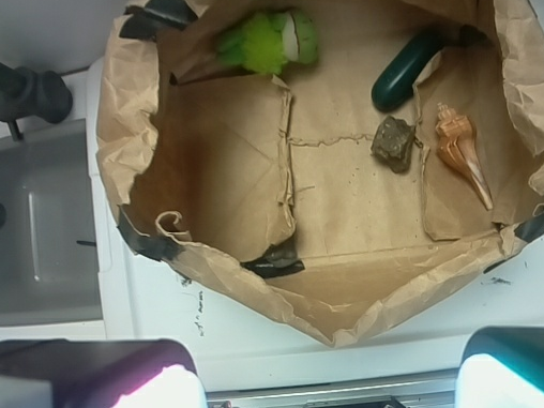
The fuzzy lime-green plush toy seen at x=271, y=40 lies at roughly 10 in from the camera.
